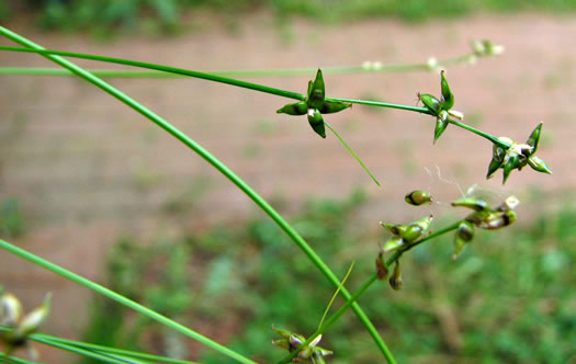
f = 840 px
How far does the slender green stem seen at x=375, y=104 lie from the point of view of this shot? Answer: 6.7 centimeters
